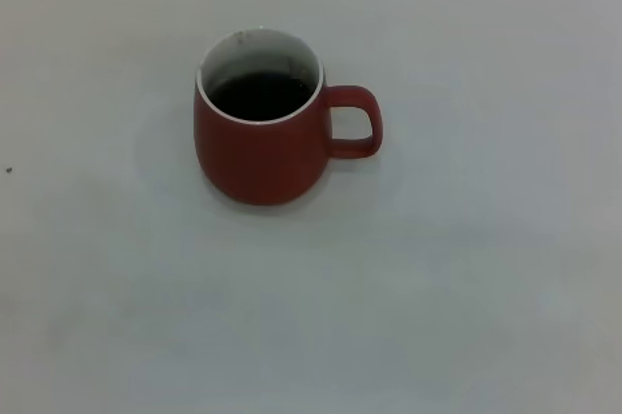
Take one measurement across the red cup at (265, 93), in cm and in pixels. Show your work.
Physical span ≈ 11.3 cm
Opposite edges: (232, 35), (315, 181)
Span in the image = √((315 − 232)² + (181 − 35)²) = 168 px
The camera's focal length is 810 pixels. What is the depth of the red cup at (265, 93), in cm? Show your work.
Distance = focal length × physical span ÷ span in the image = 810 × 11.3 ÷ 168 = 54.5 cm
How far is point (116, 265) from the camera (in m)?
0.55
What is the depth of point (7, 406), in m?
0.51
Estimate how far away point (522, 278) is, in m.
0.55
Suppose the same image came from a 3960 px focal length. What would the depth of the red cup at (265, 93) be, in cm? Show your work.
Distance = focal length × physical span ÷ span in the image = 3960 × 11.3 ÷ 168 = 266.4 cm
